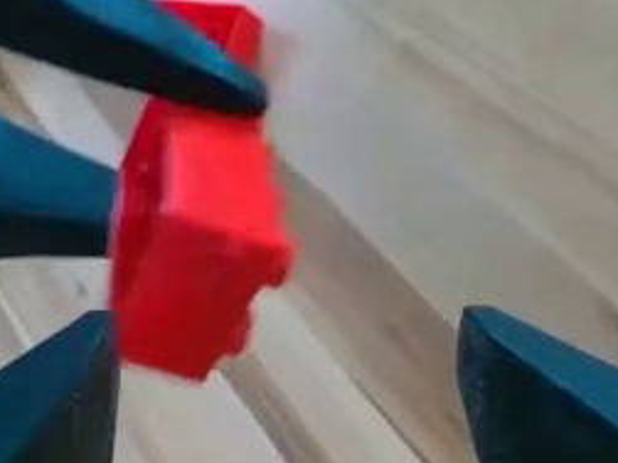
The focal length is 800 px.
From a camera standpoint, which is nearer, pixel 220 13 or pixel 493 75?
pixel 493 75

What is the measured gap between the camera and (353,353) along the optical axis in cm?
32.3

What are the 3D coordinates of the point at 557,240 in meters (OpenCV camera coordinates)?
(0.086, 0.003, 0.293)

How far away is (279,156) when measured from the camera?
36.1cm

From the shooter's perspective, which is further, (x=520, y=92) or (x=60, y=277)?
(x=60, y=277)

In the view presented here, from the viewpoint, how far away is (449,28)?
33.2 cm

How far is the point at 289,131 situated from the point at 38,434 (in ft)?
0.973

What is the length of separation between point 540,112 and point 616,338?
0.282 feet

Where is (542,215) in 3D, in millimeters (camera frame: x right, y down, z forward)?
(82, -6, 297)

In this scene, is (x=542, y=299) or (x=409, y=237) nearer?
(x=542, y=299)

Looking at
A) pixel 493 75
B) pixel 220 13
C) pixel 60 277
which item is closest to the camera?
pixel 493 75

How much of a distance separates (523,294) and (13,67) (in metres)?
0.338

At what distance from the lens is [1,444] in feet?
0.218

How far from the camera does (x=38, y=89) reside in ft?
1.504

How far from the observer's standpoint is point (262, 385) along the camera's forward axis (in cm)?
34.0

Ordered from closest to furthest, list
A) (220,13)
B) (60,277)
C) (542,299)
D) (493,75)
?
1. (542,299)
2. (493,75)
3. (220,13)
4. (60,277)

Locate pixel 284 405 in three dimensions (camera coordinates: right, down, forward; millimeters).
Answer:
(-11, 71, 332)

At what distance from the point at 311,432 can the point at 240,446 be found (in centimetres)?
3.5

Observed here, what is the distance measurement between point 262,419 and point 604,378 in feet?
0.859

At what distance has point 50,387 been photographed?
0.257 ft

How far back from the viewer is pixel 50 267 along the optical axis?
42.0cm

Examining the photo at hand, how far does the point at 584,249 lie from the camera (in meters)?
0.288
